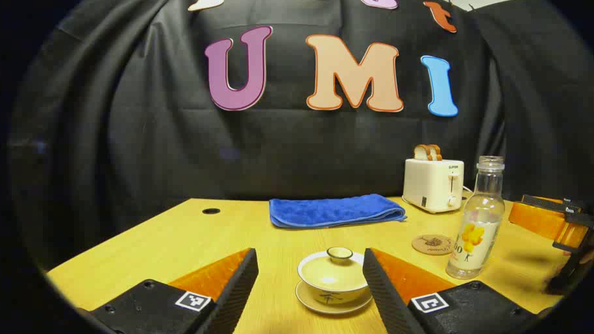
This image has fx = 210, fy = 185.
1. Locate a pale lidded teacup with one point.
[334, 276]
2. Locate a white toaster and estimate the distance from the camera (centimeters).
[433, 183], 45.7 cm
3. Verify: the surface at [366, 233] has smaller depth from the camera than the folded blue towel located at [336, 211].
yep
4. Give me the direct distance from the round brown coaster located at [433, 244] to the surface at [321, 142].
That's roughly 46.6 cm.
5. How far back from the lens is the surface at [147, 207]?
It's 59.1 cm away.
